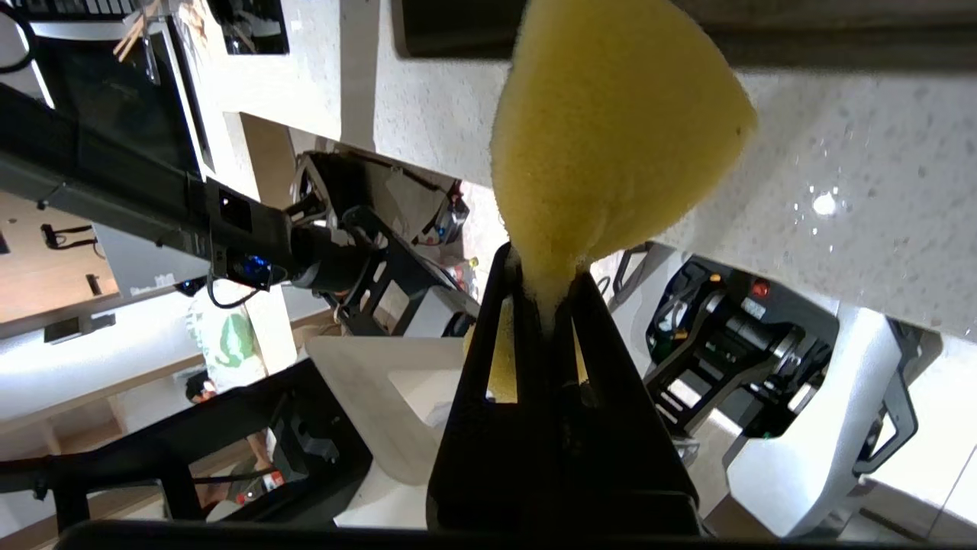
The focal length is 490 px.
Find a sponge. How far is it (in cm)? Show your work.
Position in the image: (626, 117)
Endpoints: (497, 198), (702, 30)
Span in pixels = √((702 - 497)² + (198 - 30)²) = 265 px
True span ≈ 5.1 cm
Distance = focal length · true span / span in pixels = 490 · 5.1 / 265 = 9.4 cm
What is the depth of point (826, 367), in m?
0.83
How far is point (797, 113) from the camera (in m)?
0.22
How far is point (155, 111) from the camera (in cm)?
122.0
